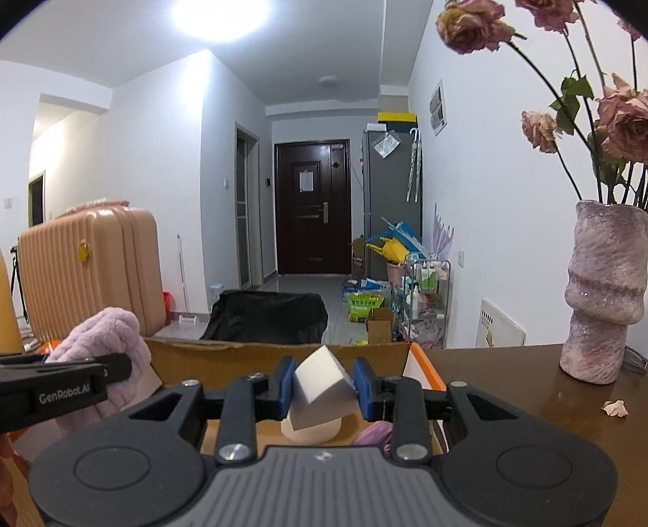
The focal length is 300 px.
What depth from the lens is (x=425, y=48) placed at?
1.73 meters

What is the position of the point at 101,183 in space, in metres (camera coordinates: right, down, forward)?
(-2.439, -1.193, 2.463)

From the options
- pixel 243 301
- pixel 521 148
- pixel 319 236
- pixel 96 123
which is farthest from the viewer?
pixel 319 236

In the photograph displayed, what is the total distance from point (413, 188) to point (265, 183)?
230.7 cm

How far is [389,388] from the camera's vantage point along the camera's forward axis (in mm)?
97

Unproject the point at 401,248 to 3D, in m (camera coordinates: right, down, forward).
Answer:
(0.628, -0.359, 2.388)

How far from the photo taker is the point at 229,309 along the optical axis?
4.003 feet

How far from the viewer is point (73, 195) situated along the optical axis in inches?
99.68

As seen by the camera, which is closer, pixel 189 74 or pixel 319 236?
pixel 189 74

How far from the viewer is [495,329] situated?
3.495 ft

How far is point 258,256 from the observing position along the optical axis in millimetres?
3973

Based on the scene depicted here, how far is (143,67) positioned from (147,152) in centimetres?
102.1

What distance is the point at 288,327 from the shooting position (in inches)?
45.35

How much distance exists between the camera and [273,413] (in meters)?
0.09

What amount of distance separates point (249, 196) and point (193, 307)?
1.79m

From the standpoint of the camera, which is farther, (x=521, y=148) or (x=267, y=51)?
(x=267, y=51)

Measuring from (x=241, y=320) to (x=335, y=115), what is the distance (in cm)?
393.9

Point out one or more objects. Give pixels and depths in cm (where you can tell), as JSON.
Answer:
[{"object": "tilted white foam block", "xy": [320, 385], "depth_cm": 11.5}, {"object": "round cream sponge", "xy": [312, 434]}, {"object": "textured pink vase", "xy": [604, 292]}]
